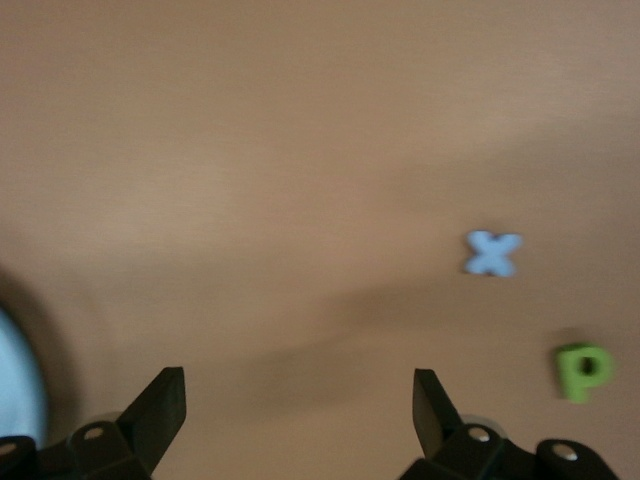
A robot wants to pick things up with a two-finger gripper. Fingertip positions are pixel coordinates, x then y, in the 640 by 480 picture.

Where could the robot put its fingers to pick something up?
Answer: [[539, 377], [625, 361]]

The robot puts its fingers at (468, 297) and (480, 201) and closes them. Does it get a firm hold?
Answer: Yes

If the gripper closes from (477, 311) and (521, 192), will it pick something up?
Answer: Yes

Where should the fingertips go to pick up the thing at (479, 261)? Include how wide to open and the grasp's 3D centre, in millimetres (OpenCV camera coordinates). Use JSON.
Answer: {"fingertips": [[488, 202], [493, 300]], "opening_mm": 56, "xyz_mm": [94, 4, 217]}

